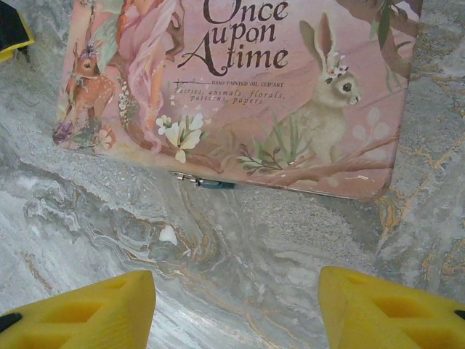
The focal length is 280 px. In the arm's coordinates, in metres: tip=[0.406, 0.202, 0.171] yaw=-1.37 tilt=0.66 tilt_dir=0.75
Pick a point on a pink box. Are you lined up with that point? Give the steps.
Pink box: pixel (240, 95)
Going straight down, the gripper lands at: (306, 234)
Gap right in the picture ≈ -0.020 m
Gap up in the picture ≈ 0.091 m
Picture right, in the arm's axes = (cos(yaw), sin(yaw)) = (cos(-1.37), sin(-1.37)) = (0.199, -0.980)
Picture up, in the arm's axes = (-sin(yaw), cos(yaw)) = (0.980, 0.199)
Move = gap right * picture right + gap up * picture up = -0.020 * (0.199, -0.980) + 0.091 * (0.980, 0.199) = (0.085, 0.038) m
Target = tip + move = (0.406, 0.202) + (0.085, 0.038) = (0.491, 0.240) m
Distance to move = sqrt(0.085^2 + 0.038^2) = 0.093 m
Lined up (within 0.02 m)? 0.093 >= 0.02, so no
